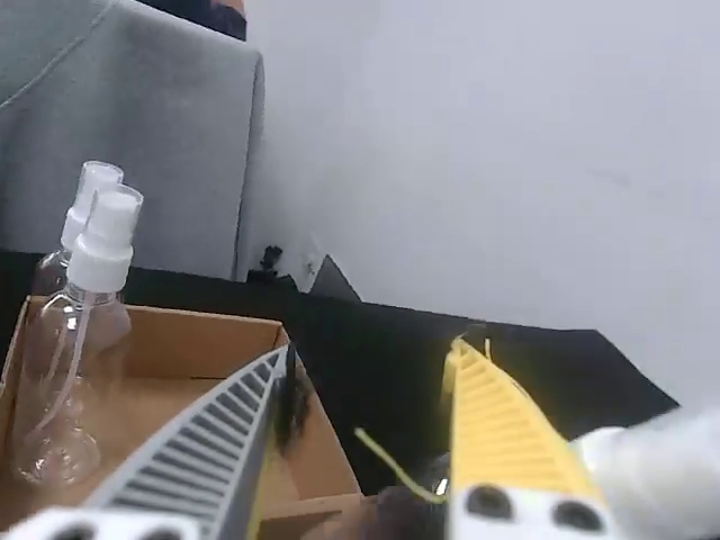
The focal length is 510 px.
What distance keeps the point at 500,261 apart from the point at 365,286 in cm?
41.0

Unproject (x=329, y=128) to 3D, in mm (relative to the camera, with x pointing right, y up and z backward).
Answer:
(-52, 372, -1412)

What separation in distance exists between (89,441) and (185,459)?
253mm

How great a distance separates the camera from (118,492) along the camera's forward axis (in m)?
0.077

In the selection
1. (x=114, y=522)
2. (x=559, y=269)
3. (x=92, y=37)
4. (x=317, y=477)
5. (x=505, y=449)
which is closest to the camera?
(x=114, y=522)

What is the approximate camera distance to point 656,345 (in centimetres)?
69.0

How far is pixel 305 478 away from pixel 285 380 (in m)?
0.231

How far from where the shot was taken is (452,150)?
1.007m

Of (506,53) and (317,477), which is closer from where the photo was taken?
(317,477)

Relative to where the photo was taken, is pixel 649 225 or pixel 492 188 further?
pixel 492 188

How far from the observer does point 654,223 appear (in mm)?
694

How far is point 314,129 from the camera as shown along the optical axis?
1.480 m

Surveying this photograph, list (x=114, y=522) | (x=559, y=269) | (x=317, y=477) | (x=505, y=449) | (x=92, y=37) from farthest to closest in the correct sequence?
(x=559, y=269) → (x=92, y=37) → (x=317, y=477) → (x=505, y=449) → (x=114, y=522)

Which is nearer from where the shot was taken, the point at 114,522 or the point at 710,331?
the point at 114,522

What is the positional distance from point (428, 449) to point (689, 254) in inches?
18.89

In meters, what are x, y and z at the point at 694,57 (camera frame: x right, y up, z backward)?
(0.444, 0.264, -0.653)

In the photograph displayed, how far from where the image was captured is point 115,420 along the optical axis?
1.042 ft

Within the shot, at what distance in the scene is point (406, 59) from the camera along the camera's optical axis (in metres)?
1.139

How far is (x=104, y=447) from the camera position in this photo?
0.298 metres

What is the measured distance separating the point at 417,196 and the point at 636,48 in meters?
0.477

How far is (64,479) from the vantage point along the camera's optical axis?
0.271 meters

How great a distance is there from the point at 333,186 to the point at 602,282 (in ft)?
2.583

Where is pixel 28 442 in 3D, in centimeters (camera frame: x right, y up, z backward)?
(-17.6, -9.9, -28.3)
